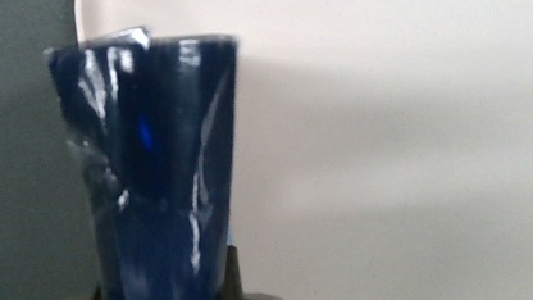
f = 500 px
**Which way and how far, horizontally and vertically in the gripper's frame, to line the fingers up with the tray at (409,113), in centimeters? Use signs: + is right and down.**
[+10, -4]

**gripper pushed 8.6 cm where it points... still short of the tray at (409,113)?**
No.

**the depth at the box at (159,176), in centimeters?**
12

